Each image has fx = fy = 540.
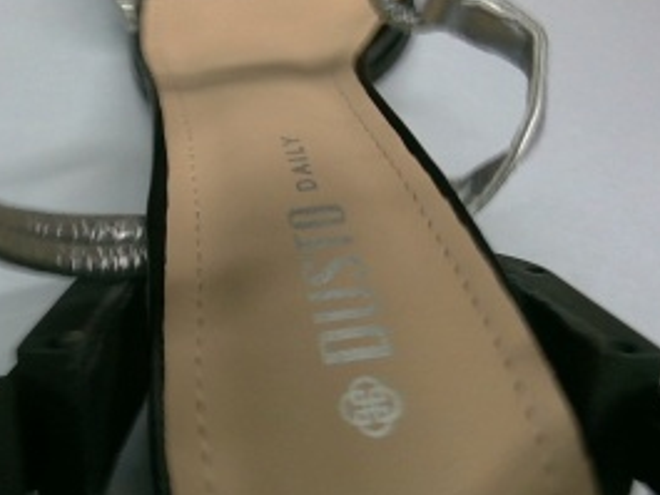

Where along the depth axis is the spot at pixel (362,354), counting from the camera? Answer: 6.9 cm
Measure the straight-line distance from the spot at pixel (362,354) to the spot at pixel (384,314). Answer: 0.7 cm
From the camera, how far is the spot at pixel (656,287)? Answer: 14.8 cm
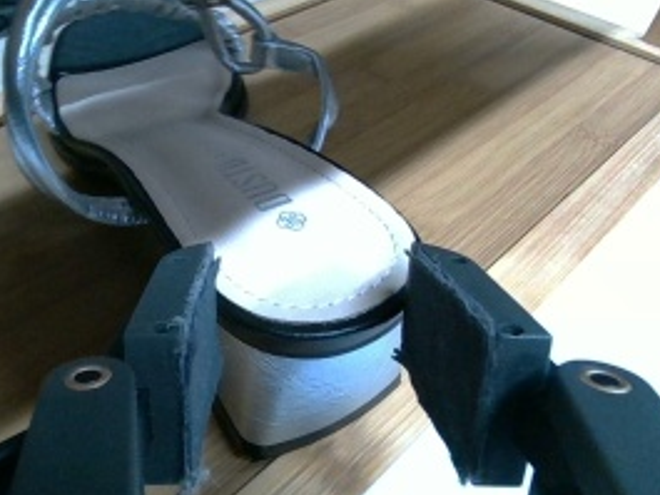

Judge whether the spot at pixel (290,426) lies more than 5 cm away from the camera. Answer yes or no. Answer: yes
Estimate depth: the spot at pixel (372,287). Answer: 10.6 cm
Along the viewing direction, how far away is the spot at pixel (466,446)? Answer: 8.0 cm
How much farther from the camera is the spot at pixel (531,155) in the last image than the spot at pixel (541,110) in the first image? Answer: 7.7 cm
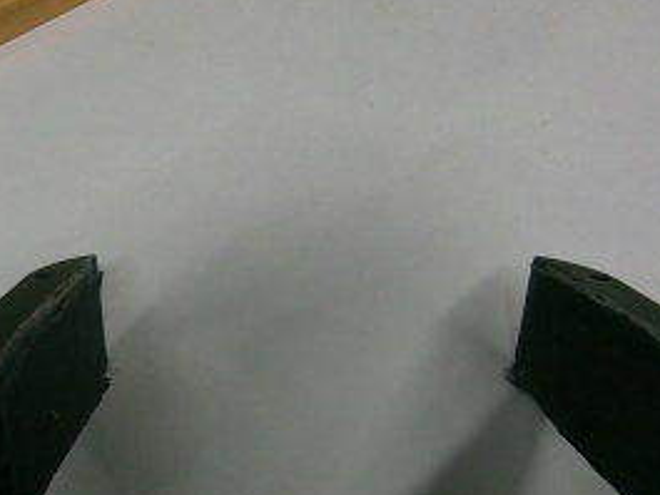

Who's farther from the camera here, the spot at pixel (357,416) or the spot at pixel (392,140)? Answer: the spot at pixel (392,140)
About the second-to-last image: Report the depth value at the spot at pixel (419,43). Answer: 31.0 cm
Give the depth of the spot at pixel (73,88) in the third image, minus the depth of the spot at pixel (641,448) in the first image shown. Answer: 5.9 cm
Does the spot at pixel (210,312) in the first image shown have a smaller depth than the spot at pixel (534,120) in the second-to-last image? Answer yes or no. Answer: yes
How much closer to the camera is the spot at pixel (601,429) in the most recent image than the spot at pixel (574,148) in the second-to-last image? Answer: 17.8 cm
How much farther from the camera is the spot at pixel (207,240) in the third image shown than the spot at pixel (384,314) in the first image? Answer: 4.5 cm
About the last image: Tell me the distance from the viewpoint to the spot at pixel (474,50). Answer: 15.2 cm
